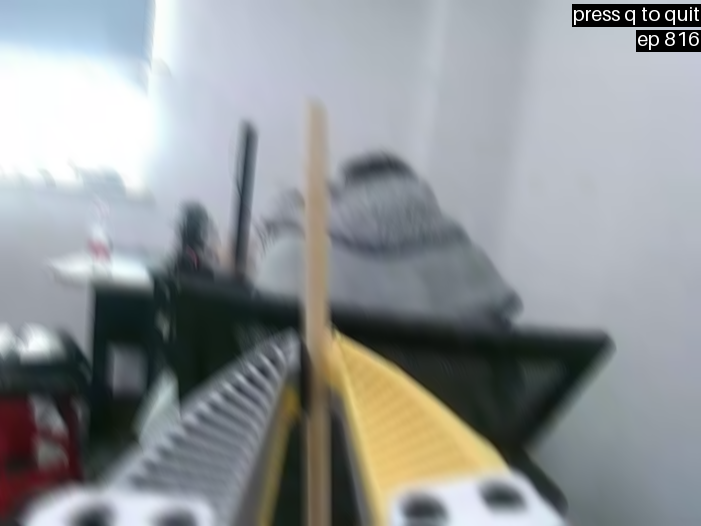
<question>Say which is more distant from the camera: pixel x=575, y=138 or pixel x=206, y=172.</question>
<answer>Pixel x=206, y=172 is deeper.</answer>
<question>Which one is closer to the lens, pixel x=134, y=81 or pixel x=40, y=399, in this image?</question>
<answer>That's pixel x=40, y=399.</answer>
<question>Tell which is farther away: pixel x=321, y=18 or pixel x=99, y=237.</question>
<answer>Pixel x=321, y=18, it's more distant.</answer>
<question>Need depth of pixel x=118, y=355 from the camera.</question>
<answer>That's 1.94 m.</answer>
